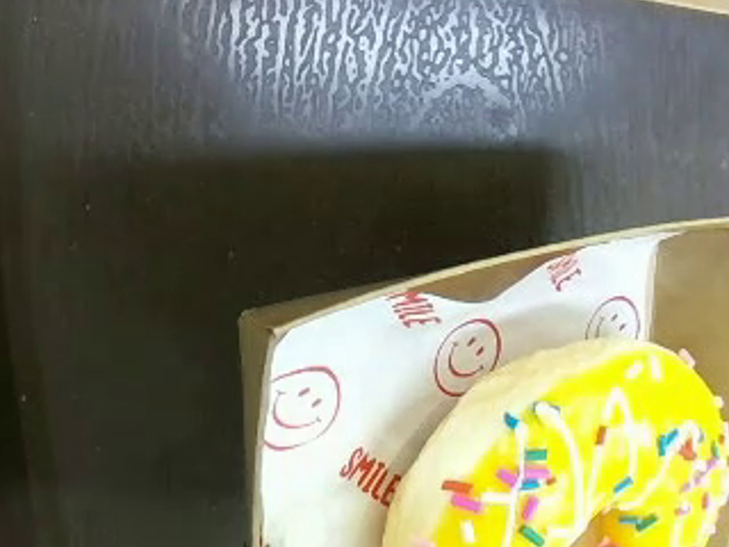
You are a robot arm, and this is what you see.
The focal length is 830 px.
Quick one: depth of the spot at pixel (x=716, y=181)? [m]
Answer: ~0.243 m
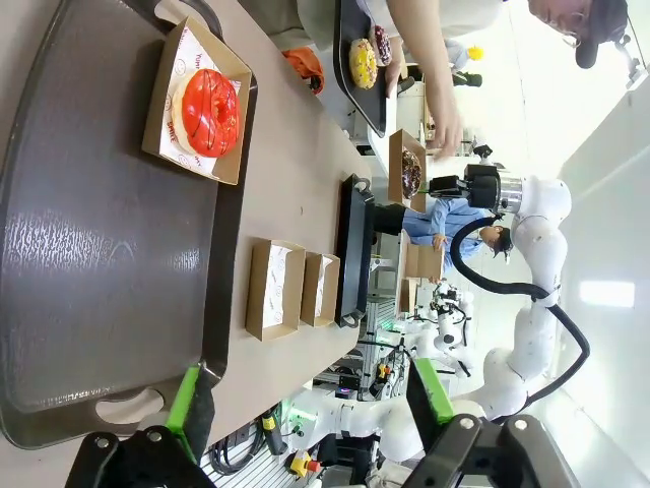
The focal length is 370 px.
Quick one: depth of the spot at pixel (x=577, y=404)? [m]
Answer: ~2.750 m
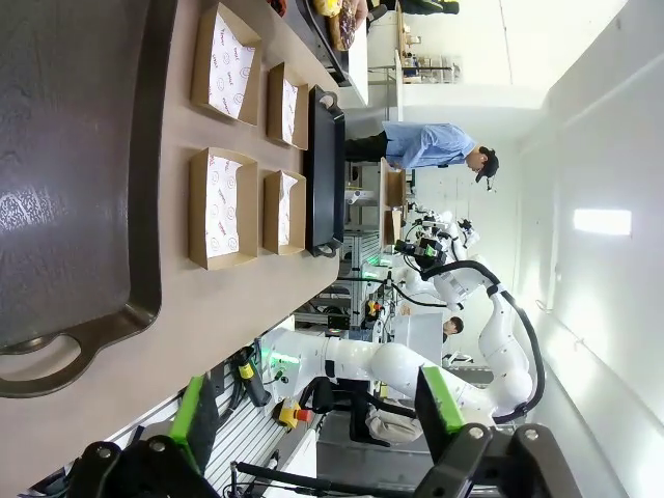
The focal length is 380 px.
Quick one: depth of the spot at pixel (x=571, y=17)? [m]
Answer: ~3.158 m
